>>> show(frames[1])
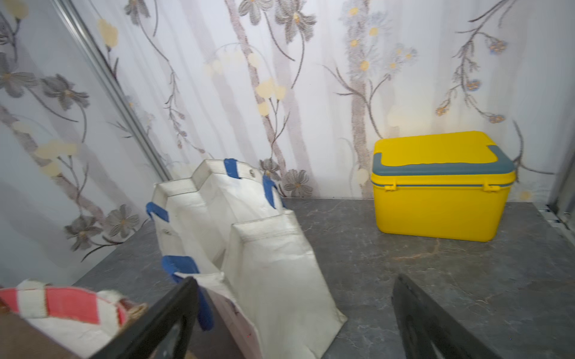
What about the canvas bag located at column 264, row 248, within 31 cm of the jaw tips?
Yes.
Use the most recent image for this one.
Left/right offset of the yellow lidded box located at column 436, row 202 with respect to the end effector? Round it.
26 cm to the right.
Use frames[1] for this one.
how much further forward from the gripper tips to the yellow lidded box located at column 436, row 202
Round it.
25 cm.
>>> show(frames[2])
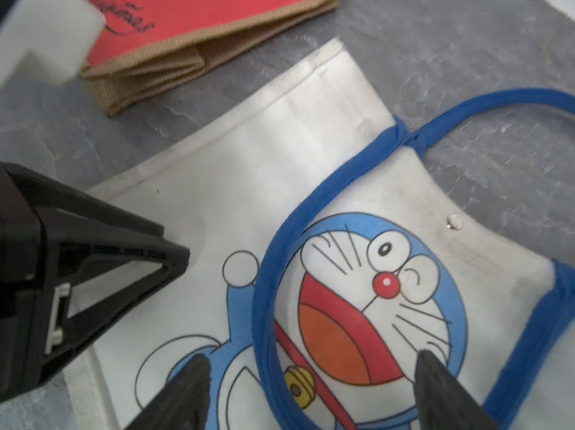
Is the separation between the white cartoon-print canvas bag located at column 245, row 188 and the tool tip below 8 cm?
No.
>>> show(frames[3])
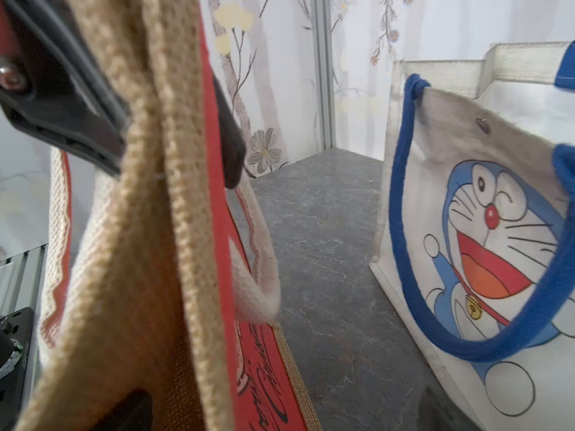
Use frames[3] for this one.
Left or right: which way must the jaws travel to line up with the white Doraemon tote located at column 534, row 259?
Right.
